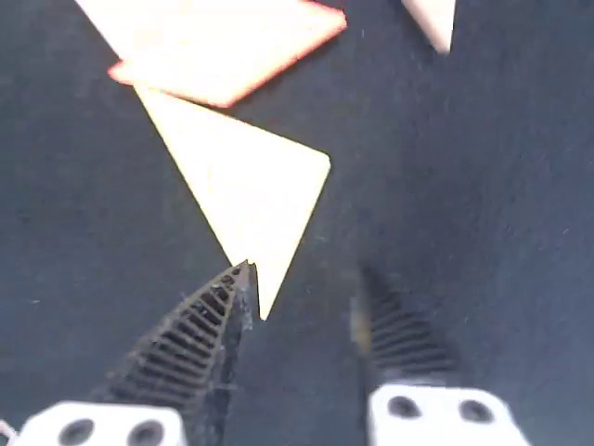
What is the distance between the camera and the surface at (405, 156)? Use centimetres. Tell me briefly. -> The surface at (405, 156) appears at a camera distance of 17.1 cm.
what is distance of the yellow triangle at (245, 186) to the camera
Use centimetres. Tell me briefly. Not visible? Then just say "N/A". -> In camera coordinates, the yellow triangle at (245, 186) has a depth of 15.8 cm.
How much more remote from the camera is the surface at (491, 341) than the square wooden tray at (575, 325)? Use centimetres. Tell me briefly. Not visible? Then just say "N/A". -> N/A
